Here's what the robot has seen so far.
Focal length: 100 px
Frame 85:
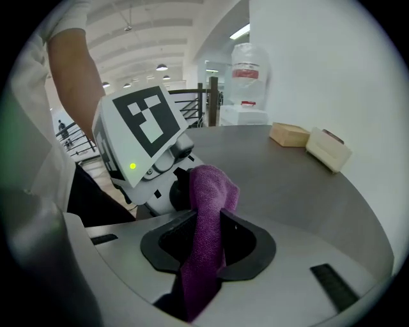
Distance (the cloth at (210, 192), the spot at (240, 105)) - 72.8 centimeters
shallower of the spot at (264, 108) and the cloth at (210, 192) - the cloth at (210, 192)
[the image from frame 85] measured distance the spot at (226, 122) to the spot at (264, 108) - 33.1 centimeters
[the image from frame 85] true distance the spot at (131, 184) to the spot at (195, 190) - 5.9 centimeters
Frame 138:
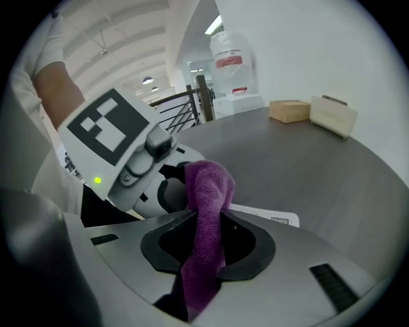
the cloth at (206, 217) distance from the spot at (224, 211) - 2.0 centimeters
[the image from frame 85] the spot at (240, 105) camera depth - 61.9 centimeters
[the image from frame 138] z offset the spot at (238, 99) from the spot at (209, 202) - 43.0 centimeters
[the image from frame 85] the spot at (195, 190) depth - 9.2 centimeters
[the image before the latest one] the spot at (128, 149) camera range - 6.9 centimeters
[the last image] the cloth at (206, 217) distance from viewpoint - 9.1 centimeters
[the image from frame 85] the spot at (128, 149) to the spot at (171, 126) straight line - 5.7 centimeters
